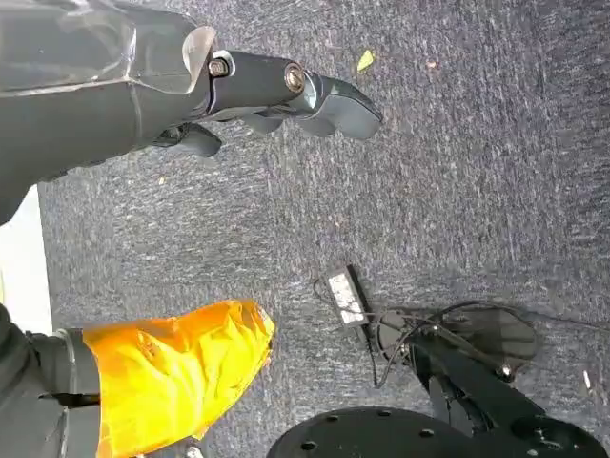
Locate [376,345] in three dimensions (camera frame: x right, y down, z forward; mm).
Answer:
(125, 210, 742)

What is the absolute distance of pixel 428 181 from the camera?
2.283ft

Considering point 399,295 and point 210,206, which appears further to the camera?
point 210,206

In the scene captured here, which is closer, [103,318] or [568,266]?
[568,266]

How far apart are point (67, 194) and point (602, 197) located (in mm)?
1225

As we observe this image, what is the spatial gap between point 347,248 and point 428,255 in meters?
0.142

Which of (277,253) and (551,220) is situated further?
(277,253)

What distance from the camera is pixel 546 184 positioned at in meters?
0.624

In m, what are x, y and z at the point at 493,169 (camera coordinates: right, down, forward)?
(0.289, -0.092, 0.654)

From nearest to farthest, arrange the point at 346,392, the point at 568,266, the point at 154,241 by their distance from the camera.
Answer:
the point at 568,266 → the point at 346,392 → the point at 154,241

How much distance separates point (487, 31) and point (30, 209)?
128.1 cm

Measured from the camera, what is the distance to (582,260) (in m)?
0.609

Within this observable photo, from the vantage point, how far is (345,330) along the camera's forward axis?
2.523 ft

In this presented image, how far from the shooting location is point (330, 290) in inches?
30.24

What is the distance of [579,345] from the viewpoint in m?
0.615

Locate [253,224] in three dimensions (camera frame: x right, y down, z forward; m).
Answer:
(-0.110, -0.009, 0.850)

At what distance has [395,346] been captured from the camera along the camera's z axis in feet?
2.334

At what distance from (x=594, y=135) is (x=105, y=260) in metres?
1.073

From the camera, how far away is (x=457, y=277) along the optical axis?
0.683 meters

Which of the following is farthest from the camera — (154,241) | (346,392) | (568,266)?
(154,241)

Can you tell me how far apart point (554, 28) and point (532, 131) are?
14.6 centimetres

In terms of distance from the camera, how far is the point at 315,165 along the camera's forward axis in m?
0.782

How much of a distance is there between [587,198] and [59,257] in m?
1.264
